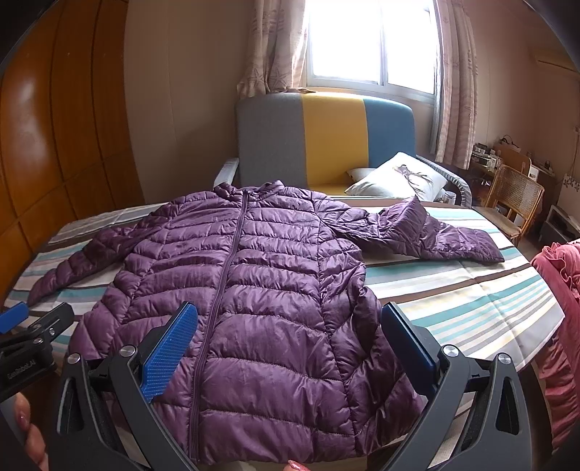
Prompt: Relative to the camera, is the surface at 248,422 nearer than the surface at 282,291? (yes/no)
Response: Yes

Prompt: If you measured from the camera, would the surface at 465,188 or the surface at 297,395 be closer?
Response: The surface at 297,395

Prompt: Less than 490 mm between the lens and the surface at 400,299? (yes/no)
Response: Yes

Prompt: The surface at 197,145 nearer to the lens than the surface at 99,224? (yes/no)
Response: No

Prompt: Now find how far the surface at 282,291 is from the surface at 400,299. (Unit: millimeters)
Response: 176 mm

